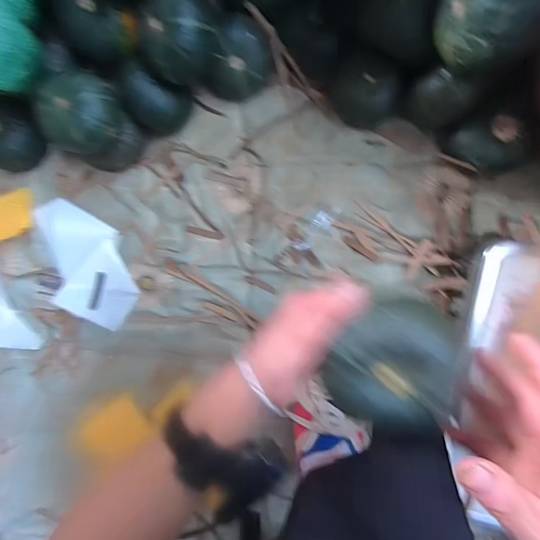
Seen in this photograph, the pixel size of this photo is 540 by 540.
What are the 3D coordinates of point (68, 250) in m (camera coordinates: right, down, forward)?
(-0.311, -0.031, 0.502)

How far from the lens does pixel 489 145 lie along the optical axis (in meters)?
0.401

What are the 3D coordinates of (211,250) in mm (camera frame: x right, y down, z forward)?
(-88, -29, 496)

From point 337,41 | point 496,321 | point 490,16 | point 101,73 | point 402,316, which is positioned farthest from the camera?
point 101,73

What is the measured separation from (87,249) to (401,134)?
489 mm

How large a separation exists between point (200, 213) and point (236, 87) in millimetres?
183

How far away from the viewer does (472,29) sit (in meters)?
0.293

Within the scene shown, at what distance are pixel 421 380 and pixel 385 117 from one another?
0.375 metres

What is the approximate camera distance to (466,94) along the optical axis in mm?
378

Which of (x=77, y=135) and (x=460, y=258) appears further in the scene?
(x=460, y=258)

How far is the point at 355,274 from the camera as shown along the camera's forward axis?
46.8cm

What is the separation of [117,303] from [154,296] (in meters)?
0.056

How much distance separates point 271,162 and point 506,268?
0.330 m

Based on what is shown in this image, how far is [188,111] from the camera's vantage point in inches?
19.34

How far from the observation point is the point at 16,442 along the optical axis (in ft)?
1.815

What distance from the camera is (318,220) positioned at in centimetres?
47.1

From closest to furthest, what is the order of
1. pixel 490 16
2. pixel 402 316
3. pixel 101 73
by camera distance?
pixel 402 316 → pixel 490 16 → pixel 101 73

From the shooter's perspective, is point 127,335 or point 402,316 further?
point 127,335

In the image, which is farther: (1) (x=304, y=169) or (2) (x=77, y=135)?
(1) (x=304, y=169)

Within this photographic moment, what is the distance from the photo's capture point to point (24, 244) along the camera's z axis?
528 mm

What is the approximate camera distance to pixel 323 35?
422 millimetres

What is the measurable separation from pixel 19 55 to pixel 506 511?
594 mm

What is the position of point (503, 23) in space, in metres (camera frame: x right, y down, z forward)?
(0.196, -0.207, 0.273)
